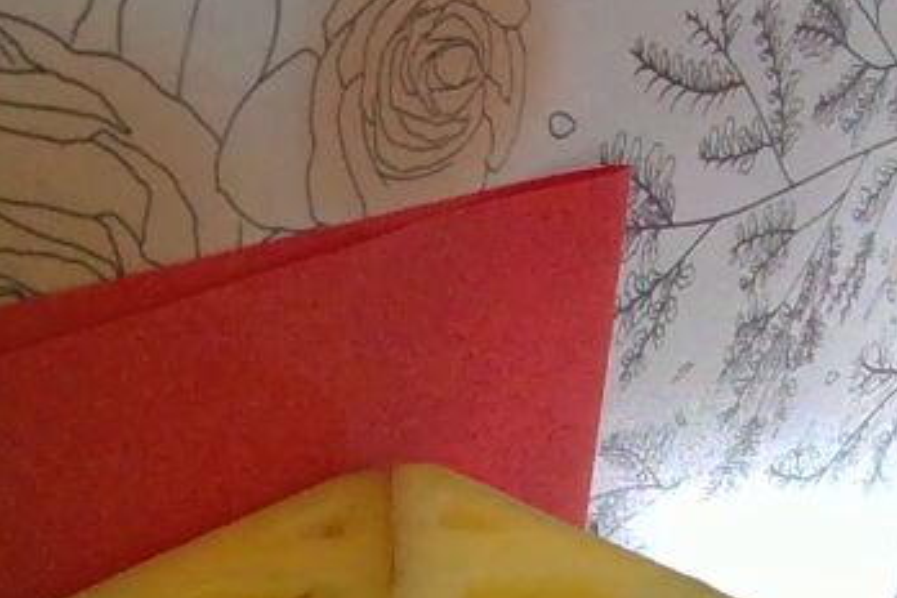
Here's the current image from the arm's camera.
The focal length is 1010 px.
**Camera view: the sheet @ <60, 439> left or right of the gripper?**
left

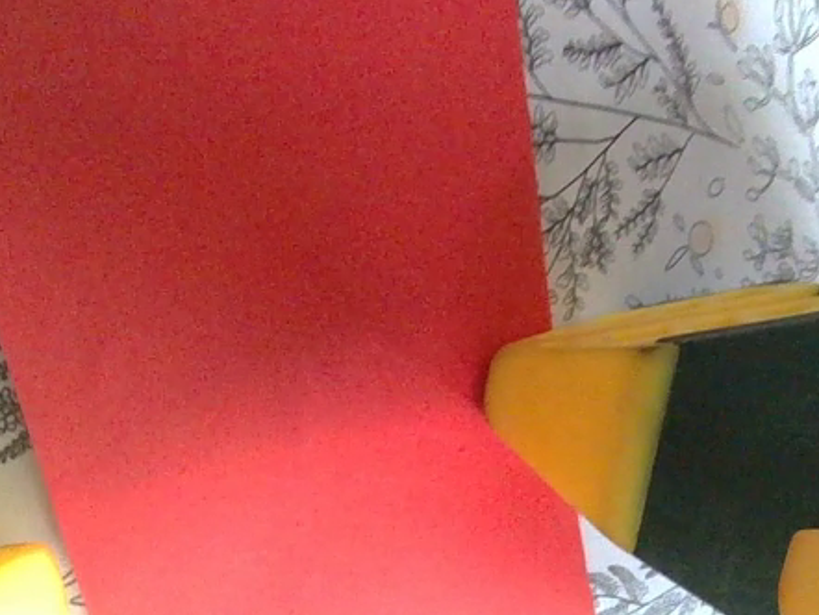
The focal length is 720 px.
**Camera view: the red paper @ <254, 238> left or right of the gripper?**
left

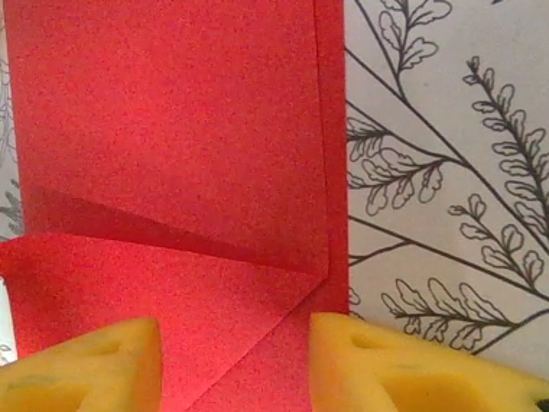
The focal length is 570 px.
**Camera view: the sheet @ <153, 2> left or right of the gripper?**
left

